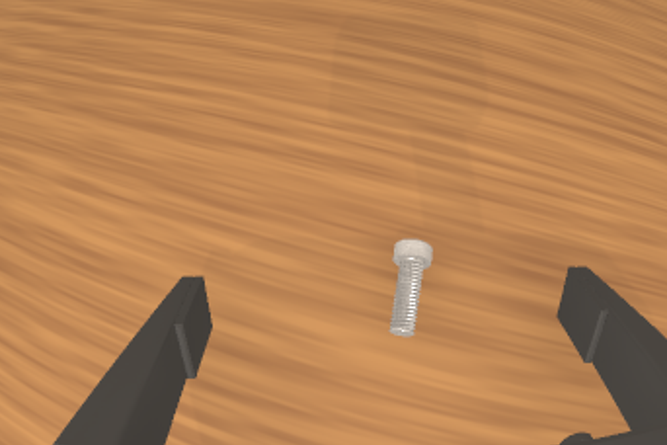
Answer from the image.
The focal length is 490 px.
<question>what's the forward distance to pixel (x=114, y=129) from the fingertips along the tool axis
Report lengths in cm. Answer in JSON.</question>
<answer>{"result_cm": 5.2}</answer>
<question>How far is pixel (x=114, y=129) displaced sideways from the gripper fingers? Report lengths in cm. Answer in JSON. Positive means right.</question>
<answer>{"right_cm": -8.4}</answer>
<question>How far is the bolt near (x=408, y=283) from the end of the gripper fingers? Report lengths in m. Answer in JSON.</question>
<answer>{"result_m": 0.006}</answer>
